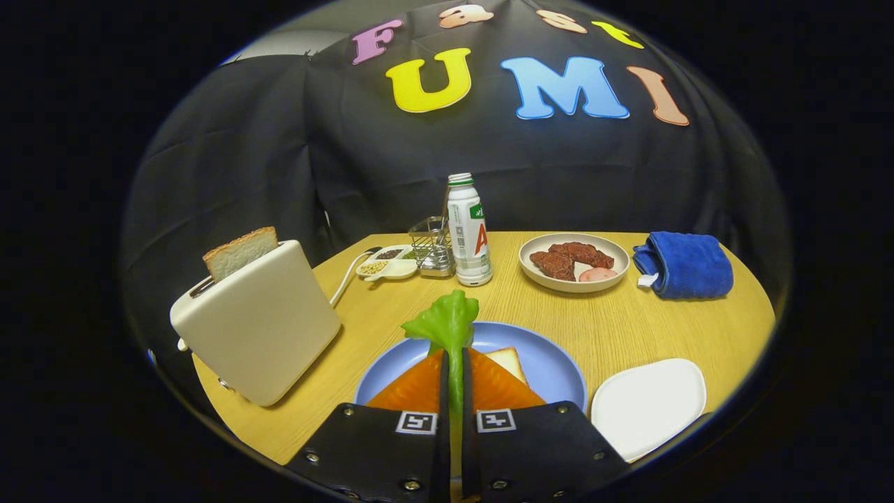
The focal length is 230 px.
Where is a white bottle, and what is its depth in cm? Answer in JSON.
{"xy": [469, 235], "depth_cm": 34.8}
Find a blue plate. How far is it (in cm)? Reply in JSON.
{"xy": [552, 367], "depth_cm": 18.0}
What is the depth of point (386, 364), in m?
0.203
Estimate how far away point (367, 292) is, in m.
0.409
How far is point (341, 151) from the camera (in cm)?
72.9
